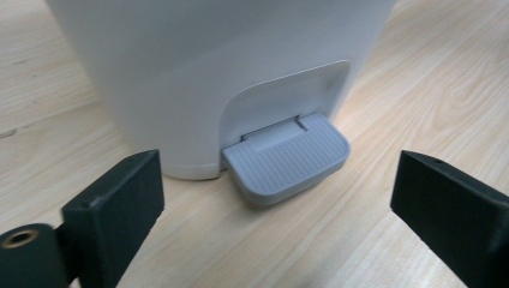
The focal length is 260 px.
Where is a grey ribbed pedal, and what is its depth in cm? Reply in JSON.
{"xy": [285, 156], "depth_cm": 14.6}
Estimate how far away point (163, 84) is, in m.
0.101
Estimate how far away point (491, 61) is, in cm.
27.6
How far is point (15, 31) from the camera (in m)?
0.253
